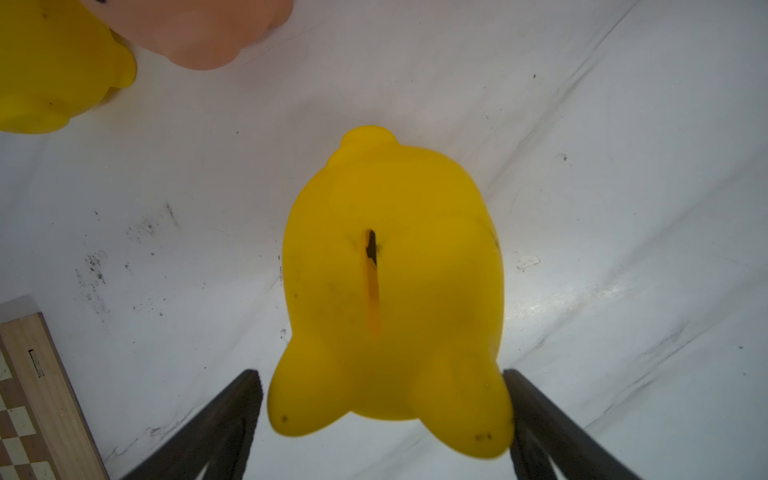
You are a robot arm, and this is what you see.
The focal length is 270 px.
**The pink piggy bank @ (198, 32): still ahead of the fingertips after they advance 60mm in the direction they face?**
yes

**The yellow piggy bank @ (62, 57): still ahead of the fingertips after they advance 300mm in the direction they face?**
no

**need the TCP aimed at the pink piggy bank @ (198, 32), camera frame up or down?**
up

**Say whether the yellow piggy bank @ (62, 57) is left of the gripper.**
yes

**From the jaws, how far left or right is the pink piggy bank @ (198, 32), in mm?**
84 left

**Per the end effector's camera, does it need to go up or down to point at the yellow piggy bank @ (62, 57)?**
up

